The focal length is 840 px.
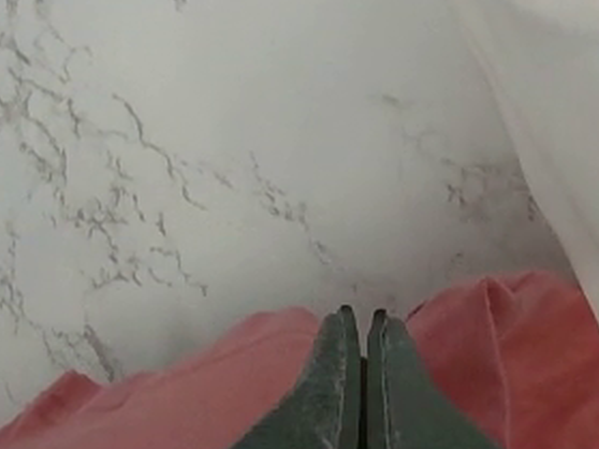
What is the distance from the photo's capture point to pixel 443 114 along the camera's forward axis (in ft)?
0.998

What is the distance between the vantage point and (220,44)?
1.142 feet

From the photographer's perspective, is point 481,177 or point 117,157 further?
point 117,157

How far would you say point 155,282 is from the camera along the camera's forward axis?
13.42 inches

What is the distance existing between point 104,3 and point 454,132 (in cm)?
17.1

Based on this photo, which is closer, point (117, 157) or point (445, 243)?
point (445, 243)

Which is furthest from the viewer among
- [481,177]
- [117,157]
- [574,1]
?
[117,157]

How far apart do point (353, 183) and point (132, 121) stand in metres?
0.104

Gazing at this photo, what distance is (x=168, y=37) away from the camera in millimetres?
359

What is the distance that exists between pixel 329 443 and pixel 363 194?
226mm

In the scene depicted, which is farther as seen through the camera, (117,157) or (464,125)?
(117,157)

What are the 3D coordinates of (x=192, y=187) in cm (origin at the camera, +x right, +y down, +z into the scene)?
(-4.2, -1.5, 34.2)

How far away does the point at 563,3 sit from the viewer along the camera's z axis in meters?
0.247

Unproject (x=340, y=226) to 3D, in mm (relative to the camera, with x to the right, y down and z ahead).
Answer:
(16, 1, 313)

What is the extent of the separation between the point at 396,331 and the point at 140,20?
0.268 meters

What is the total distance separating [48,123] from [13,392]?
11.5 cm

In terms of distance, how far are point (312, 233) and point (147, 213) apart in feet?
0.241

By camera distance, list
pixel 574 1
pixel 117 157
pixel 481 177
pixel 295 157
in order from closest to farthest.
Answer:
pixel 574 1 → pixel 481 177 → pixel 295 157 → pixel 117 157

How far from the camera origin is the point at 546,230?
283mm

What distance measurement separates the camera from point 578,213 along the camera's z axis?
233 millimetres

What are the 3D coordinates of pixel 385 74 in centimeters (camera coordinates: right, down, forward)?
(3.3, -5.7, 31.6)

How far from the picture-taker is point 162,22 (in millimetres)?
361

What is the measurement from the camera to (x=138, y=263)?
34.6cm
